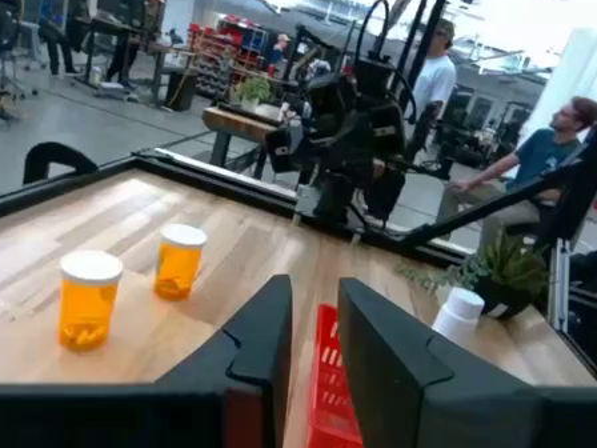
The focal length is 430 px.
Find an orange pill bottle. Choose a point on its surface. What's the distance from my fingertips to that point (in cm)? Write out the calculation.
Where the fingertips would meet: pixel (320, 300), depth ≈ 11.0 cm
Orange pill bottle: pixel (92, 268), depth ≈ 31.9 cm
Ahead = object depth - fingertip depth = 31.9 - 11.0 = 20.9 cm
Right of the fingertips ≈ -14.9 cm
Down from the fingertips ≈ 1.3 cm
Straight-line distance = sqrt(ahead^2 + right^2 + down^2) = sqrt(20.9^2 + (-14.9)^2 + 1.3^2) = 25.7 cm
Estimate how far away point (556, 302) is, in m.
0.660
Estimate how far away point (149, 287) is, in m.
0.440
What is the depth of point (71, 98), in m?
4.950
